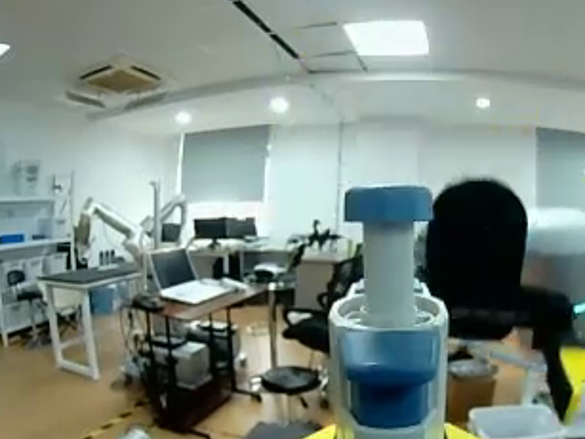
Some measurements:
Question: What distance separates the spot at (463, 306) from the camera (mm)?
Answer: 245 mm

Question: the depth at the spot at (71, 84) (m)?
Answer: 3.737 m

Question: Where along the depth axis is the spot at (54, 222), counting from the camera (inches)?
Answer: 170.3 in

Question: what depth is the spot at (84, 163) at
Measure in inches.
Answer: 188.8 in

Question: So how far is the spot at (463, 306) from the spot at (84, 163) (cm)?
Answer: 544.8 cm

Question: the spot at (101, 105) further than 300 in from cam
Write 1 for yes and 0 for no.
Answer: 0

